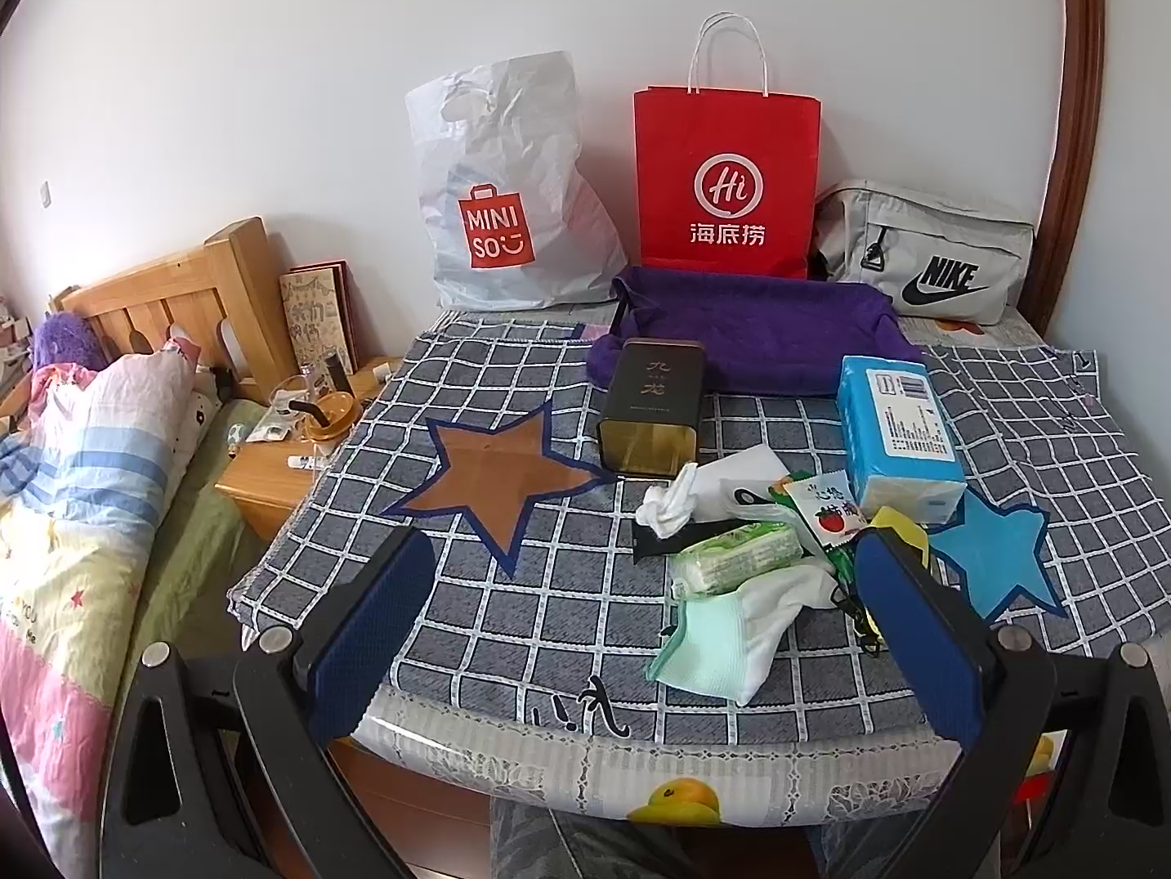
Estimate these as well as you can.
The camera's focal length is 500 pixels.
Prompt: After spinning the image a half circle, would the blue tissue pack at (900, 434) lie left or right of centre?
Response: left

Prompt: If you stood behind the camera looking the way it points, which hand would be on the side of the blue tissue pack at (900, 434): left or right?
Response: right

Prompt: If the left and right halves of the photo were swapped, would the grey Nike bag at (932, 254) end up in the right half?
Response: no

Prompt: Suppose you stand behind the camera facing the same way. Which shoulder, right or left, is the grey Nike bag at (932, 254) closer to?
Response: right

